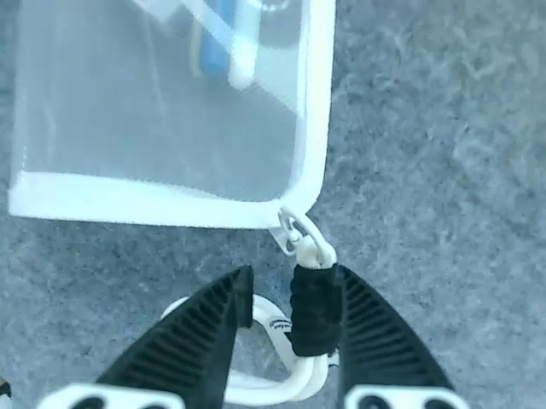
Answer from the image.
the point at column 371, row 116 z distance from camera ... 0.17 m.
the point at column 130, row 171 depth estimate ... 0.18 m.
the point at column 284, row 325 z-depth ... 0.16 m.
distance camera to the point at column 187, row 129 ... 0.17 m.
